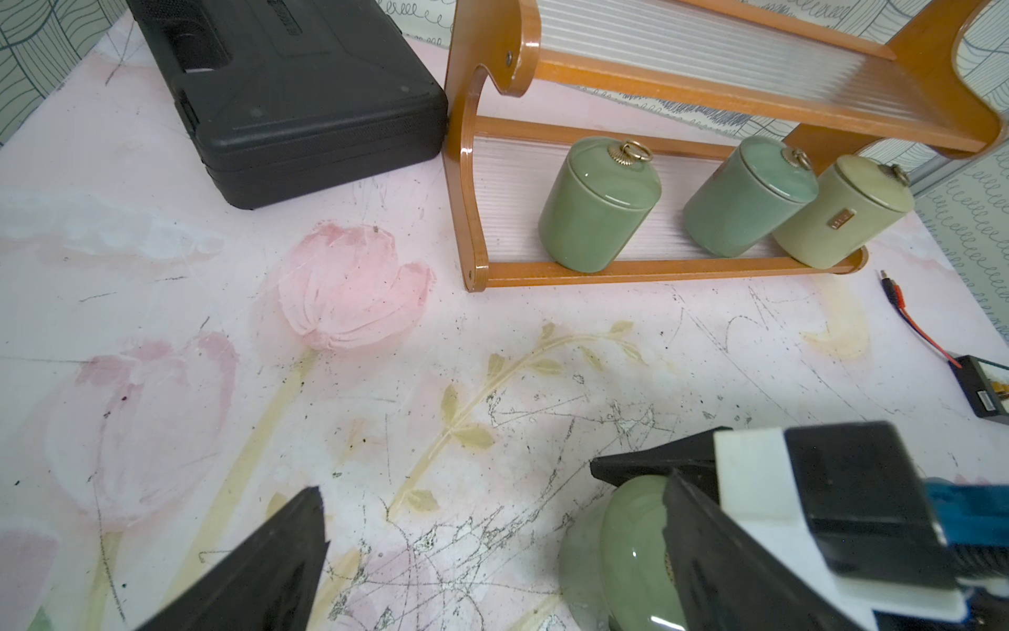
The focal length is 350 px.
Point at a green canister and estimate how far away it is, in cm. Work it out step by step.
Location: (607, 187)
Edge pixels: (554, 182), (640, 223)
Span in the image = √((640 − 554)² + (223 − 182)²) = 95 px
True span ≈ 7.0 cm
Depth = focal length × true span / span in the image = 350 × 7.0 / 95 = 25.8 cm
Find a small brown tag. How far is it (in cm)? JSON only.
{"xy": [846, 213], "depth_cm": 35.2}
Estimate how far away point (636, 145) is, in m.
0.26
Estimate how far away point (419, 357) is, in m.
0.26
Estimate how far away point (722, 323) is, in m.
0.36
